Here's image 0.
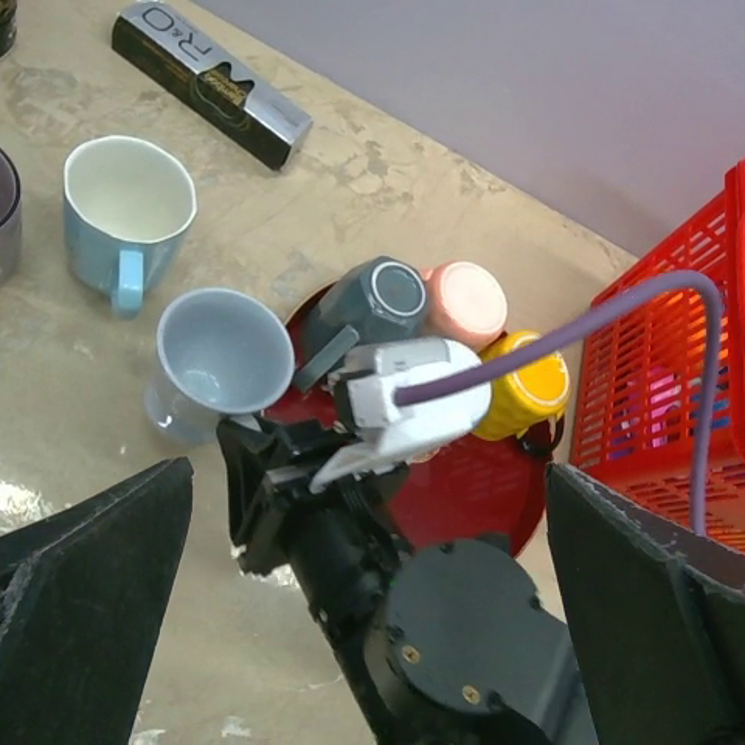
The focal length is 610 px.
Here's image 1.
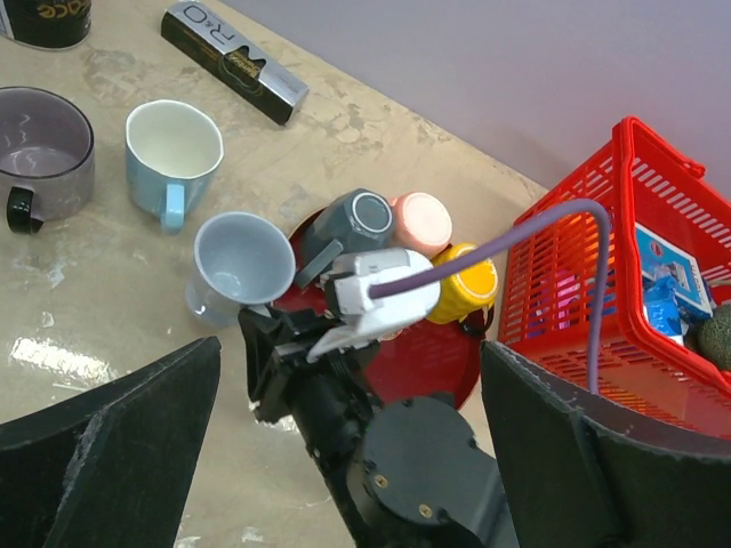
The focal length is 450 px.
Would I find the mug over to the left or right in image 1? left
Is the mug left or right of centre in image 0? left
